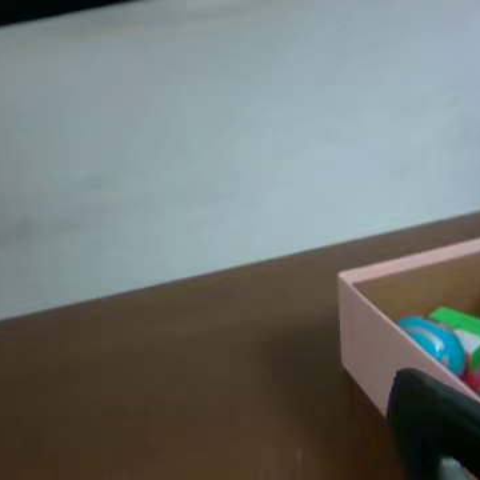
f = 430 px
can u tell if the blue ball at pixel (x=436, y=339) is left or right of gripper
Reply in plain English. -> Relative to my fingers, the blue ball at pixel (x=436, y=339) is on my right.
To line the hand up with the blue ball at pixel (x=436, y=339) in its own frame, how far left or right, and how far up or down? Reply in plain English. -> To line the gripper up with the blue ball at pixel (x=436, y=339) in its own frame, it should move 185 mm right and 134 mm down.
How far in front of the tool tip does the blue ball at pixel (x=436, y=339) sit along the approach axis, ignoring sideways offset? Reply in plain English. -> In the gripper's forward direction, the gap from the tips to the blue ball at pixel (x=436, y=339) measures 185 mm.
